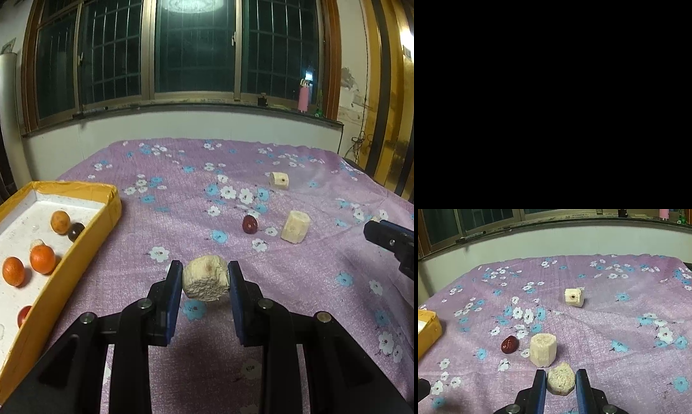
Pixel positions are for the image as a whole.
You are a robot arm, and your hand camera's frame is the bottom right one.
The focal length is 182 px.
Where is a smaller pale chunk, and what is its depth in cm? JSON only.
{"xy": [560, 379], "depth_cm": 11.2}
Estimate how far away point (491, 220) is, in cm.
132.8
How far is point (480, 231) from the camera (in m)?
1.323
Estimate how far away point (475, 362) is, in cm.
23.2
